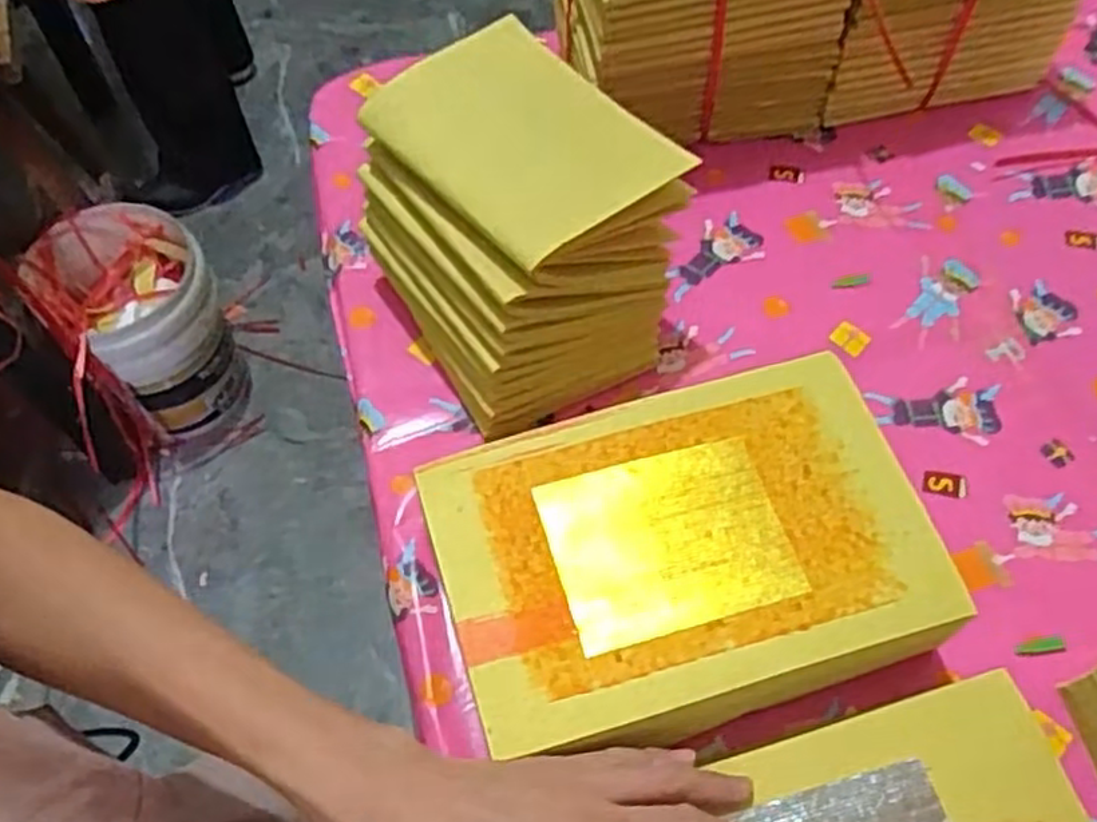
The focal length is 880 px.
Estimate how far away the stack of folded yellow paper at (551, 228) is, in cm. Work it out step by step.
Edges: (438, 51), (632, 382)
True size ≈ 22.0 cm
Size in the image = √((632 - 438)² + (382 - 51)²) = 384 px
Depth = focal length · true size / size in the image = 880 · 22.0 / 384 = 50.4 cm
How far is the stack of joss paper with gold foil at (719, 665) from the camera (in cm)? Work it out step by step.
Edges: (455, 634), (916, 493)
True size ≈ 24.3 cm
Size in the image = √((916 - 455)² + (634 - 493)²) = 482 px
Depth = focal length · true size / size in the image = 880 · 24.3 / 482 = 44.4 cm
